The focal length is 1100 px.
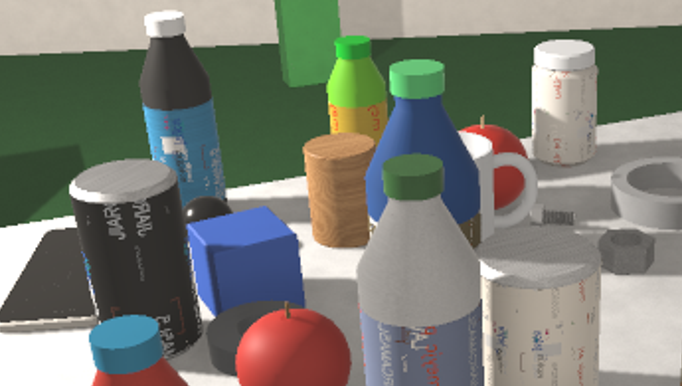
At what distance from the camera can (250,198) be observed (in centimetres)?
99.6

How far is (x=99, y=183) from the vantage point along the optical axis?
0.718 metres

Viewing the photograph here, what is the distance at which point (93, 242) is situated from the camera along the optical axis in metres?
0.714

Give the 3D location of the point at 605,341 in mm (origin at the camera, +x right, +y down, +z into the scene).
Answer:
(177, 99, 719)

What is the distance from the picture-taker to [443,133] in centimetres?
60.9

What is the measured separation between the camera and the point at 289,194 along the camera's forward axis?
99.8 cm

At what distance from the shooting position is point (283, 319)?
2.151 ft

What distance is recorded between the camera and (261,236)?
2.543ft

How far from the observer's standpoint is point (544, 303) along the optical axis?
57.9cm

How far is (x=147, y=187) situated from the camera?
70.6cm
